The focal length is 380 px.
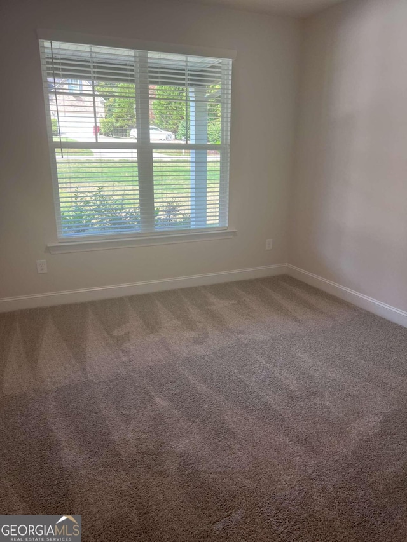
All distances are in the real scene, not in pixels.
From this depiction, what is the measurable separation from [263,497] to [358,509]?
14.3 inches

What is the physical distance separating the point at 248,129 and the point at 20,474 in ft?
10.7

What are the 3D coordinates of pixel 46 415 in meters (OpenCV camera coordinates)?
(-0.81, 0.75, 1.97)

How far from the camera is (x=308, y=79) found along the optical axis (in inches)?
144

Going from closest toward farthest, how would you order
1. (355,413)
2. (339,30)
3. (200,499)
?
(200,499) < (355,413) < (339,30)

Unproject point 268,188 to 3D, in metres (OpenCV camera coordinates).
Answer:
(0.67, -0.85, 3.94)

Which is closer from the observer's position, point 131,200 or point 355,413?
point 355,413

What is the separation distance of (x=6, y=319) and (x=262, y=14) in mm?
3443

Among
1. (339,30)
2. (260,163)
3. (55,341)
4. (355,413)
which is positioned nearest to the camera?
(355,413)

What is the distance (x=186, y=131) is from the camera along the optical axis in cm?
345

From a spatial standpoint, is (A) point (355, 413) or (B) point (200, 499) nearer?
(B) point (200, 499)

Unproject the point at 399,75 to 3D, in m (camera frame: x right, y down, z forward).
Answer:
(1.42, -1.42, 2.78)

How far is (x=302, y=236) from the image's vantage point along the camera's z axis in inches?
158

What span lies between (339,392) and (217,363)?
0.75 metres

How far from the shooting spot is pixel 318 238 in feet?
12.4

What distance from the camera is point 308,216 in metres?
3.89

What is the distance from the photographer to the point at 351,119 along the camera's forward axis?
127 inches

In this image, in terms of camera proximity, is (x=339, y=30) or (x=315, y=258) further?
(x=315, y=258)

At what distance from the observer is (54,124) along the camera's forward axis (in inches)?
118

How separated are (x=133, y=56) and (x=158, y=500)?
3124 mm

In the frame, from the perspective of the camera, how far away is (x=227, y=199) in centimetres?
378

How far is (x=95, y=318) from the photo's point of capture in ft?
10.2

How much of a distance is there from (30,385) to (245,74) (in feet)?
10.3
